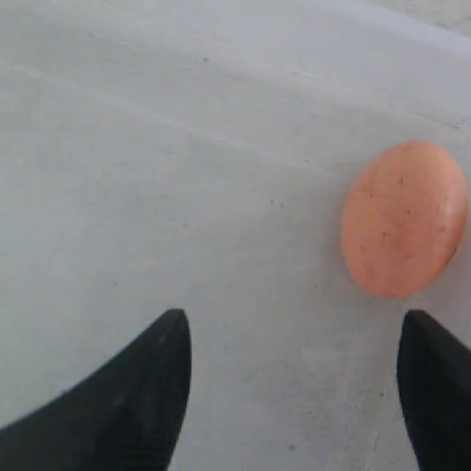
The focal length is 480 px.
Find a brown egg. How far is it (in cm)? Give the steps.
Location: (404, 211)
Edges: (373, 293), (434, 143)
Apparent span = sqrt((434 - 373)**2 + (293 - 143)**2) = 162 px
Actual span ~ 5.7 cm
Depth = focal length * actual span / apparent span = 480 * 5.7 / 162 = 16.9 cm
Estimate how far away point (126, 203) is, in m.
0.206
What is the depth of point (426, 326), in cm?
10.6
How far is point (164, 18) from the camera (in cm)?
21.4
